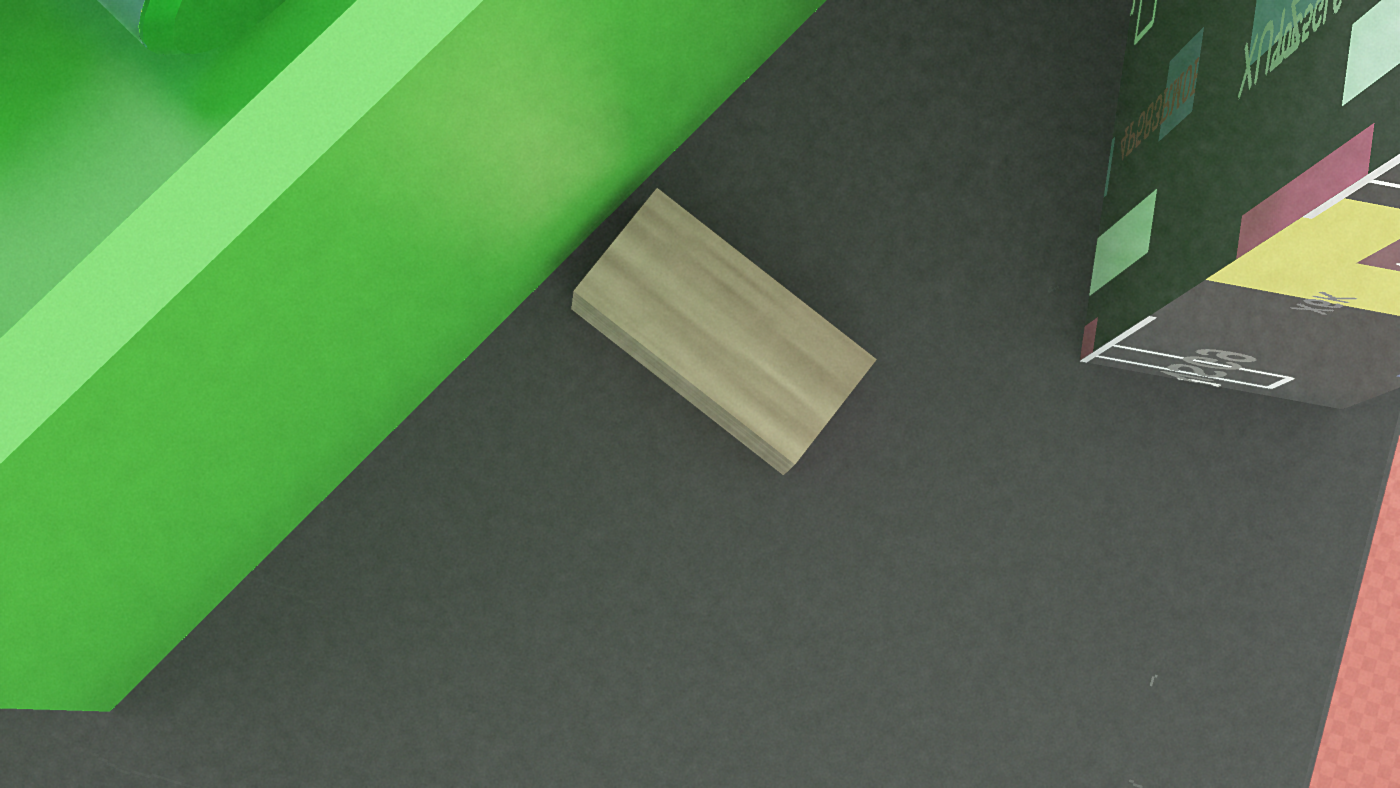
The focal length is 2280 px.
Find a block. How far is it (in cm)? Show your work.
Position in the image: (720, 331)
Edges: (610, 245), (830, 417)
Size in the image = sqrt((830 - 610)^2 + (417 - 245)^2) = 279 px
True size: about 5.7 cm
Depth = focal length * true size / size in the image = 2280 * 5.7 / 279 = 46.6 cm
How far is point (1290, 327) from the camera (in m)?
0.427
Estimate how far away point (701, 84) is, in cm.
45.0
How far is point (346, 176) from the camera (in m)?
0.280
